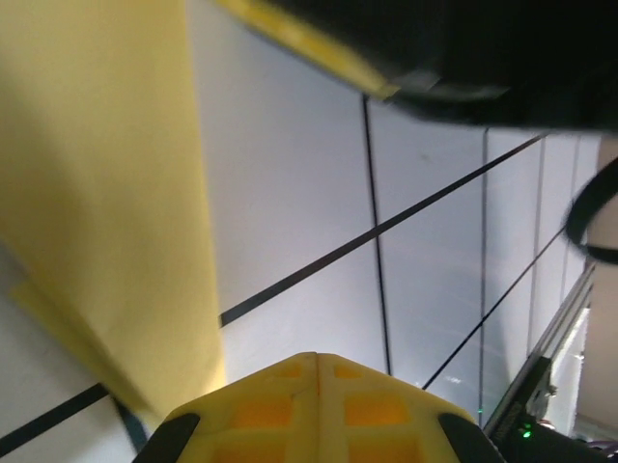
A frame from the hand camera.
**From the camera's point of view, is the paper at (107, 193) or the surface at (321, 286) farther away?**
surface at (321, 286)

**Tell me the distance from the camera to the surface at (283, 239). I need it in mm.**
116

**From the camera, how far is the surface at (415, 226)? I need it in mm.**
169

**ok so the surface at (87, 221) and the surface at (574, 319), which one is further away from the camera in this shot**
surface at (574, 319)

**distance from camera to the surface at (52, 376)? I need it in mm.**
79

